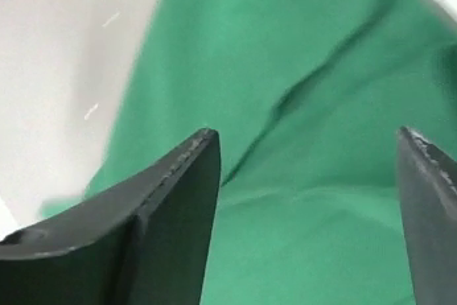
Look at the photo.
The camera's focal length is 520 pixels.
Operator: what sideways move puts the gripper in line with the green cloth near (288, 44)? I need it in metres. Answer in JSON. Use signs: + is right.
Robot: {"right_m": -0.009}
Operator: How far does the arm still need to advance before the fingertips are even with the green cloth? I need it in metres. Answer in JSON.
Robot: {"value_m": 0.103}
